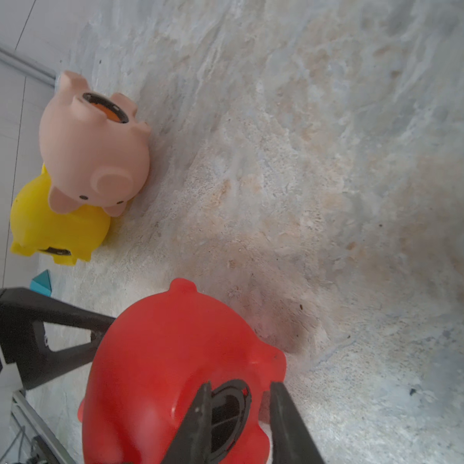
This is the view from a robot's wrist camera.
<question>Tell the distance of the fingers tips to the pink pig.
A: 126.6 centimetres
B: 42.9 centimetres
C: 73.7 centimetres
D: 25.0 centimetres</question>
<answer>D</answer>
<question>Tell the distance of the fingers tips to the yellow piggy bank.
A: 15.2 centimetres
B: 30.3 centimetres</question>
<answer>B</answer>
